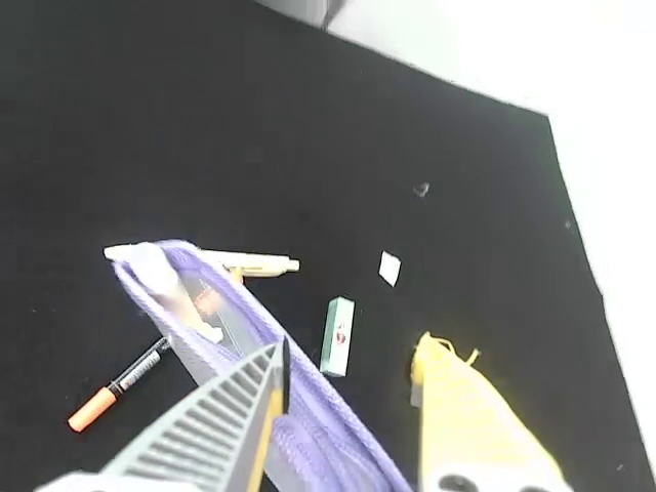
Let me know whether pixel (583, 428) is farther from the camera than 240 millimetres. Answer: Yes.
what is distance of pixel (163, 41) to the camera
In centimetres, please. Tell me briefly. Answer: The depth of pixel (163, 41) is 38.7 centimetres.
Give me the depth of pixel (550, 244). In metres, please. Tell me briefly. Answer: Pixel (550, 244) appears at a camera distance of 0.601 metres.
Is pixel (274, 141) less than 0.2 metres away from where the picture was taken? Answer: No.
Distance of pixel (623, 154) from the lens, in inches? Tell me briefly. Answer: In camera coordinates, pixel (623, 154) has a depth of 25.0 inches.
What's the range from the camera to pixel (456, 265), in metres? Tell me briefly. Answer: The range from the camera to pixel (456, 265) is 0.495 metres.
